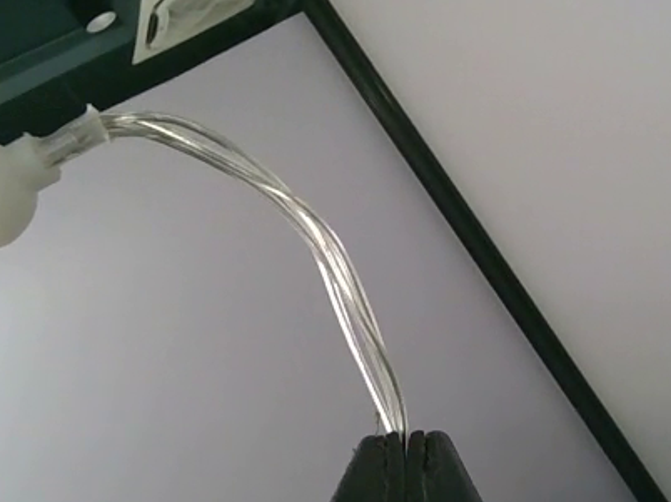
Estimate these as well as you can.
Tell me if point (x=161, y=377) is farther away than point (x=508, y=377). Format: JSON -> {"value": false}
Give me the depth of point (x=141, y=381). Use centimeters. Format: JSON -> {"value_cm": 78.2}
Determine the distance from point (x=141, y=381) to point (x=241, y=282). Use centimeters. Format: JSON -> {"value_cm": 16.5}
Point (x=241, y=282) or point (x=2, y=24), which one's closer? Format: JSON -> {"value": "point (x=241, y=282)"}
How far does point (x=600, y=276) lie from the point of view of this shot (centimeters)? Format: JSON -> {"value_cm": 78.7}
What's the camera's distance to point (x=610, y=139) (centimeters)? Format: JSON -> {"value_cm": 64.8}
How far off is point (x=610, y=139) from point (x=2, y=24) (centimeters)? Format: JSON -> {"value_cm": 374.6}
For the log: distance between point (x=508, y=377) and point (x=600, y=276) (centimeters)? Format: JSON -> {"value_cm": 22.9}
